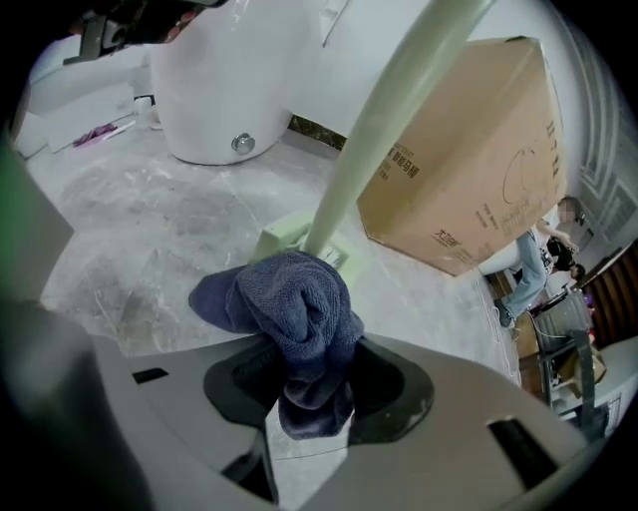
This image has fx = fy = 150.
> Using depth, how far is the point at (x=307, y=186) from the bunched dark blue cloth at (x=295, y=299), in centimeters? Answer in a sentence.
They're about 40.4 cm apart.
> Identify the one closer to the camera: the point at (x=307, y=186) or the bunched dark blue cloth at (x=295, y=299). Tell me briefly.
The bunched dark blue cloth at (x=295, y=299), it seems.
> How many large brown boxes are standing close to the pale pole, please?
There is one large brown box.
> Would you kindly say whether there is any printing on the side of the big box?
Yes, there is printing on the side of the box.
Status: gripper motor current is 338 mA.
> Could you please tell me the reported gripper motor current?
338 mA
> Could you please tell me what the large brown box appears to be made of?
Cardboard
